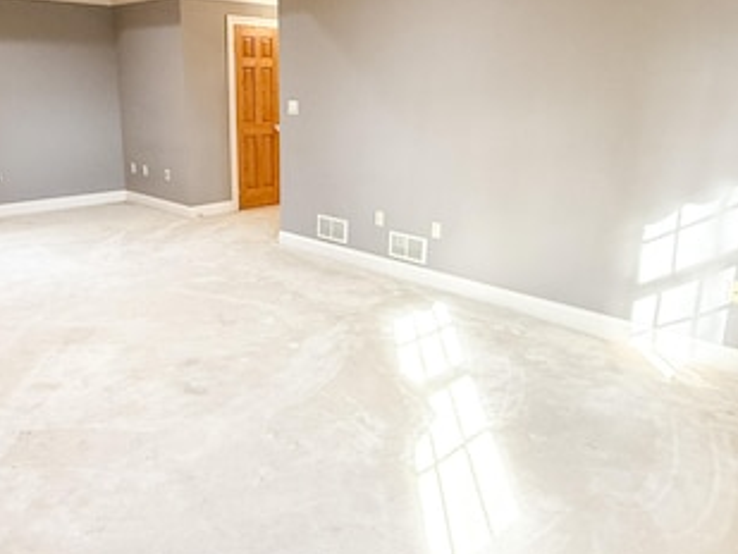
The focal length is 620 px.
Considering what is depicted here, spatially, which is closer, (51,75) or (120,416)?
(120,416)

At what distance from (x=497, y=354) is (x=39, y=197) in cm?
552

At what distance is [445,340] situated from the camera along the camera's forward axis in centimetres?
367

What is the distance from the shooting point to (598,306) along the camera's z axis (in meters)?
3.79

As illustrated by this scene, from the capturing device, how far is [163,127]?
645 centimetres

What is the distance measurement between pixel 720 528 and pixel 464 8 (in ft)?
10.4

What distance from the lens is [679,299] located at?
347cm

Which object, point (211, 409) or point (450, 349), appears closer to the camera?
point (211, 409)

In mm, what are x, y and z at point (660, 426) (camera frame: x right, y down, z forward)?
(1267, 643, 2820)

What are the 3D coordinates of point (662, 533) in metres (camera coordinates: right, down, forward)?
(0.97, 0.85, 2.17)

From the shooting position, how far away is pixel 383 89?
14.7ft

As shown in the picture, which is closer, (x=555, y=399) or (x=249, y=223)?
(x=555, y=399)

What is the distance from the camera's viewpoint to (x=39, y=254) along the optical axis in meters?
5.08

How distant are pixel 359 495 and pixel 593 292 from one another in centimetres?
215

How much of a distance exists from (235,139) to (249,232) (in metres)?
1.26

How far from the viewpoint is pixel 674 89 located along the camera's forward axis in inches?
128

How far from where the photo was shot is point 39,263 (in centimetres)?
483

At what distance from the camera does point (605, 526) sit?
219 cm

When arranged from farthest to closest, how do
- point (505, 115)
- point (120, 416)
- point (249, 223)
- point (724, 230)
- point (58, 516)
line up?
point (249, 223) > point (505, 115) > point (724, 230) > point (120, 416) > point (58, 516)

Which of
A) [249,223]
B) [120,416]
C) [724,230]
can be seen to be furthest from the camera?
[249,223]

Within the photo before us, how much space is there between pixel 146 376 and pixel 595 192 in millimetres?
2701

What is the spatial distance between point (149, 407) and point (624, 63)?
9.96 ft

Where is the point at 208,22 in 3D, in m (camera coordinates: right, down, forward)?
(-1.64, -2.60, 6.03)
